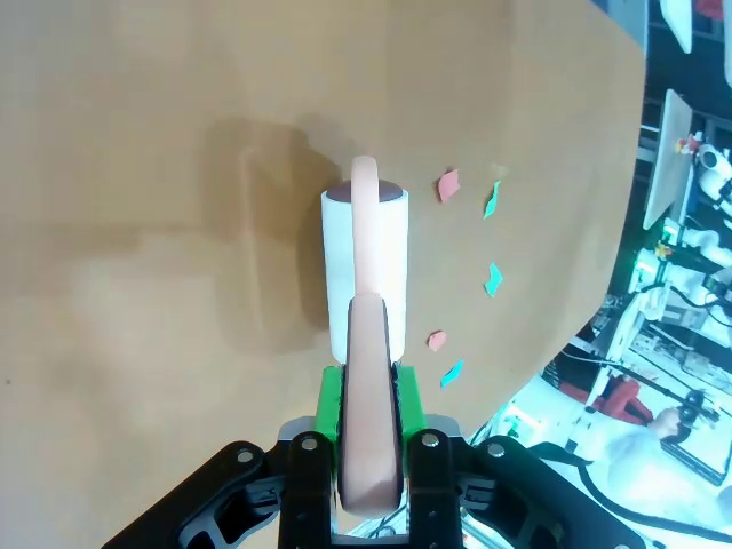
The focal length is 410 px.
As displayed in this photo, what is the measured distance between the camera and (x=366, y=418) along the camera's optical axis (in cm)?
13.2

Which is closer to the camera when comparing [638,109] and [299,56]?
[299,56]

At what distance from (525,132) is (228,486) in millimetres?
383

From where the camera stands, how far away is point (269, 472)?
10.8 centimetres

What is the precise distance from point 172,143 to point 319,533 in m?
0.165

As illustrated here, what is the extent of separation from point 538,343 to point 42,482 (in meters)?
0.632

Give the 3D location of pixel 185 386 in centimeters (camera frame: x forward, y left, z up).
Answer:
(21.5, 10.2, -5.9)

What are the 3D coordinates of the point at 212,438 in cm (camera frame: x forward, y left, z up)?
(24.1, 9.8, -10.1)

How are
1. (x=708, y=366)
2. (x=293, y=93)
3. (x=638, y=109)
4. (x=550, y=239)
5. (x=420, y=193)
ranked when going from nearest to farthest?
1. (x=293, y=93)
2. (x=420, y=193)
3. (x=550, y=239)
4. (x=638, y=109)
5. (x=708, y=366)

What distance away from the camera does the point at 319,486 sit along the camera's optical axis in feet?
0.331

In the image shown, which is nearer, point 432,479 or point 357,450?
point 432,479

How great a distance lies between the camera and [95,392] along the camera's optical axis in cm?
17.7

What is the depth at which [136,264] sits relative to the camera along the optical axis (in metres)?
0.174

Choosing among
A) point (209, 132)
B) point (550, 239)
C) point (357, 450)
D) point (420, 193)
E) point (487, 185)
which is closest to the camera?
point (357, 450)

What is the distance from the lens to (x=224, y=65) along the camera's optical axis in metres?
0.168

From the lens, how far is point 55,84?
11.9 cm

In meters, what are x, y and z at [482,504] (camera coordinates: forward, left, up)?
(0.109, -0.035, -0.068)

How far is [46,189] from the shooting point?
133mm

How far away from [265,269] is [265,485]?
0.455ft

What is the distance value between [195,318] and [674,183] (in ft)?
7.644

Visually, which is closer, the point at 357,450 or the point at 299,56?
the point at 357,450

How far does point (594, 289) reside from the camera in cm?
75.9
